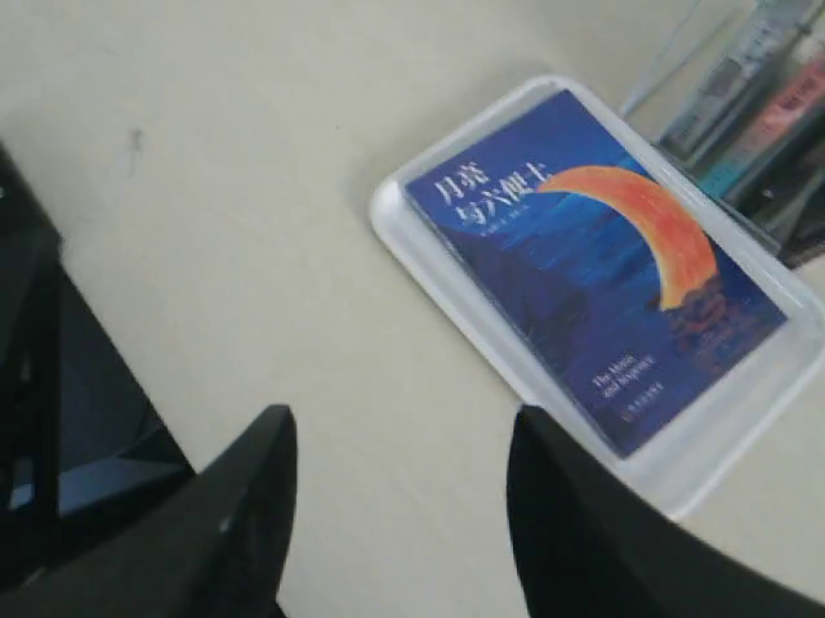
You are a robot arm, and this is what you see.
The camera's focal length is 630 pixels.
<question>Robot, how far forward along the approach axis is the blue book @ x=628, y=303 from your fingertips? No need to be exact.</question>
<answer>approx. 26 cm</answer>
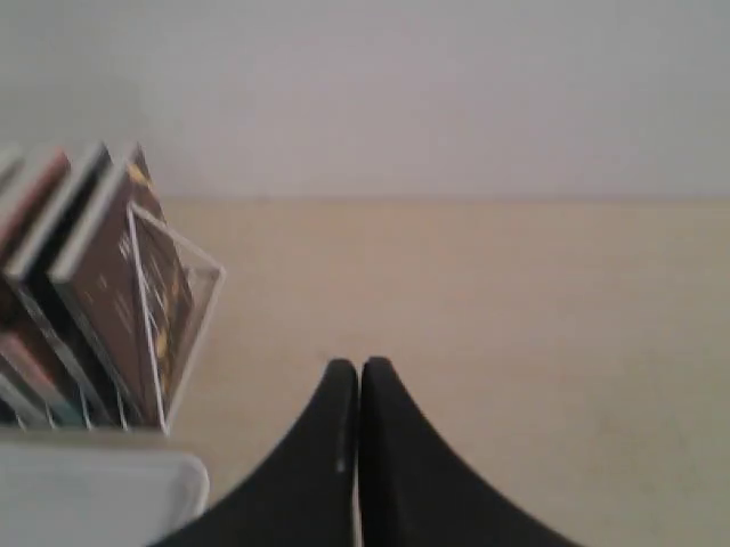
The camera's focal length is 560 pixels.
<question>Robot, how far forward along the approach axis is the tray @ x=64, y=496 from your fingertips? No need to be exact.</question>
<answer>approx. 25 cm</answer>
